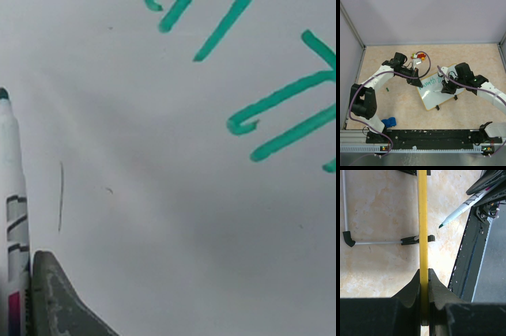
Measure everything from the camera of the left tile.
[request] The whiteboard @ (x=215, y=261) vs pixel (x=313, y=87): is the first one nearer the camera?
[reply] No
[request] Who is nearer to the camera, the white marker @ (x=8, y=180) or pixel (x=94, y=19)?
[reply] The white marker @ (x=8, y=180), by the look of it.
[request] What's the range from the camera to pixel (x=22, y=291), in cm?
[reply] I'd estimate 11.7 centimetres.
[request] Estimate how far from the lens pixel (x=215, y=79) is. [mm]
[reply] It's 162 millimetres away.
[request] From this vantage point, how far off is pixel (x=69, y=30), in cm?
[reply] Pixel (x=69, y=30) sits about 17.1 centimetres away.
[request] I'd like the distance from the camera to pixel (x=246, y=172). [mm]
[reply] Estimated at 174 millimetres.
